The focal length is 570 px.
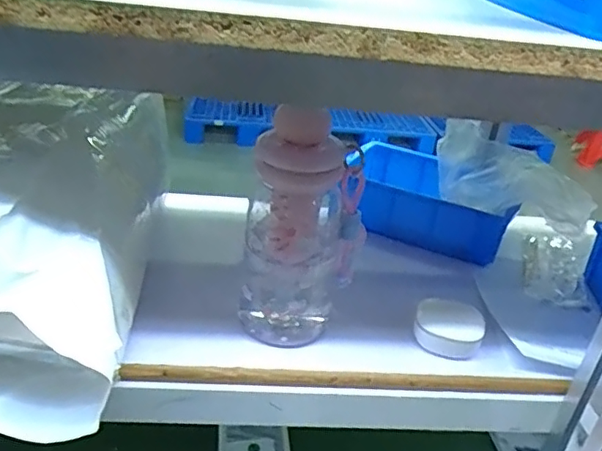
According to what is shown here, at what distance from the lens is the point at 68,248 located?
1.133 ft

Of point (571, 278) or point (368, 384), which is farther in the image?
point (571, 278)

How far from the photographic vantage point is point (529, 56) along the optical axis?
28.3 centimetres

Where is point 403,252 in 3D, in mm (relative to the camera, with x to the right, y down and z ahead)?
(110, 29, 614)

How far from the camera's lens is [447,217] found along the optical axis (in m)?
0.619

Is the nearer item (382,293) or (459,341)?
(459,341)

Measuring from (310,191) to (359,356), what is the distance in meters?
0.161

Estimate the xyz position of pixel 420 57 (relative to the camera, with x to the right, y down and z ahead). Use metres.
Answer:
(0.059, -0.083, 0.280)

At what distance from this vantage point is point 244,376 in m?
0.438

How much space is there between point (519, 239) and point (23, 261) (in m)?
0.537

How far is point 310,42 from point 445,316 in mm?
296

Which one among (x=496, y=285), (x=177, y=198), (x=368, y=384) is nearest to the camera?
(x=368, y=384)

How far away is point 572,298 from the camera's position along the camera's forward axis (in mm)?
575

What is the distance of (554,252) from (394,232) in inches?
7.43

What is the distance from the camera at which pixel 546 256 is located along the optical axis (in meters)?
0.641

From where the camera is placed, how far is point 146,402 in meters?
0.428

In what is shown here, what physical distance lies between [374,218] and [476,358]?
0.197m

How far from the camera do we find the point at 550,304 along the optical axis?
0.569 m

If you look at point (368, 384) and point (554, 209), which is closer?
point (368, 384)

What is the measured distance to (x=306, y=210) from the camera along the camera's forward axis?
1.420ft

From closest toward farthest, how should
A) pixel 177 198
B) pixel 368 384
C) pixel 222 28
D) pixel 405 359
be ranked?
pixel 222 28 < pixel 368 384 < pixel 405 359 < pixel 177 198

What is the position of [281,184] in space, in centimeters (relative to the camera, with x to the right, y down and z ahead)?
(-1.4, -3.0, 41.5)

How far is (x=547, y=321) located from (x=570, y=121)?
24.7 cm
